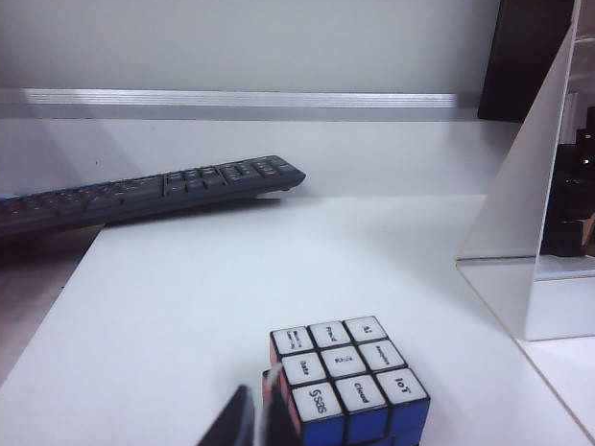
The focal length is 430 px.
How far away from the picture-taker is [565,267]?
1.285 ft

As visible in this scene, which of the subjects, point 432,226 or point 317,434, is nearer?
point 317,434

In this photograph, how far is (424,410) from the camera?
0.18 meters

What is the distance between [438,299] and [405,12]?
398 millimetres

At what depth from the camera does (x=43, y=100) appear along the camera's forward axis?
21.77 inches

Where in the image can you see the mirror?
[526, 215]

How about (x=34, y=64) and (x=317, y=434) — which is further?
(x=34, y=64)

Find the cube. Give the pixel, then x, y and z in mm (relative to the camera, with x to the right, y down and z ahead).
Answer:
(348, 383), at (22, 68, 183)

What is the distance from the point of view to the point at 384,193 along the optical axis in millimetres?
622

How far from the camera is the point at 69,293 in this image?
336mm

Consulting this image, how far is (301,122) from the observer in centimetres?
58.3

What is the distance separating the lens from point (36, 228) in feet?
1.40

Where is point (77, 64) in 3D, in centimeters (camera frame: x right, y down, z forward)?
(-28.0, -20.2, 56.3)

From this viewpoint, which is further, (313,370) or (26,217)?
(26,217)

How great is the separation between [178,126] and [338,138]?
21.2 centimetres

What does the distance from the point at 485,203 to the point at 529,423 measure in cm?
17.4

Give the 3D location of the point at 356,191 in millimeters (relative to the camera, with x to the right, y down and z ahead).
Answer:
(84, -45, 620)

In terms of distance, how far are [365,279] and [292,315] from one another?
8.1 cm

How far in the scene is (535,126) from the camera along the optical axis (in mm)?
282
